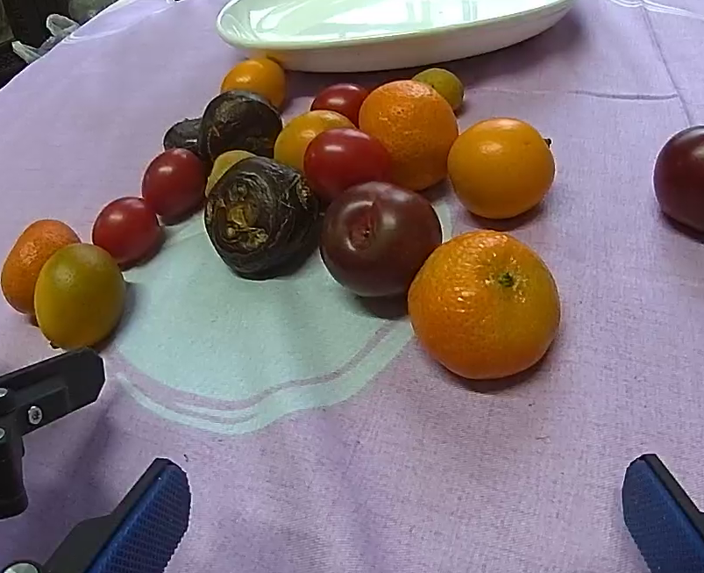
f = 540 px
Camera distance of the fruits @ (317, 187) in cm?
Somewhere near 19.0cm.

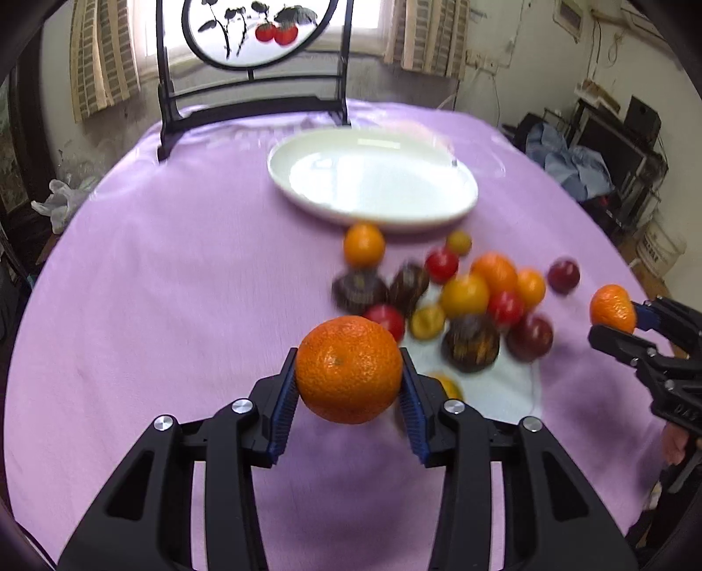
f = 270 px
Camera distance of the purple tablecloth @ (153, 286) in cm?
Somewhere near 19.7cm.

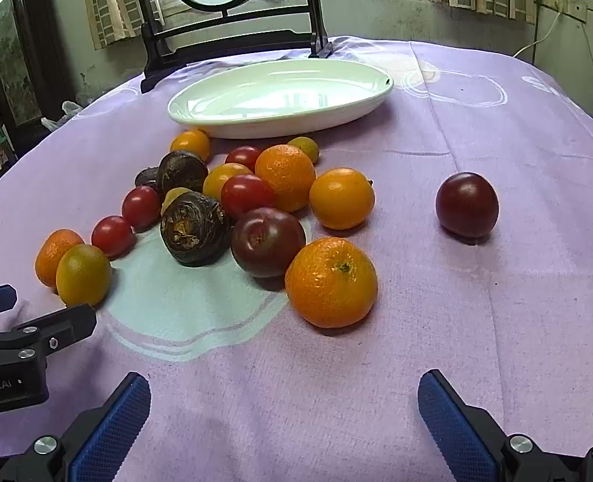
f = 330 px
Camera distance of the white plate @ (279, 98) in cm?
Somewhere near 38.4cm.

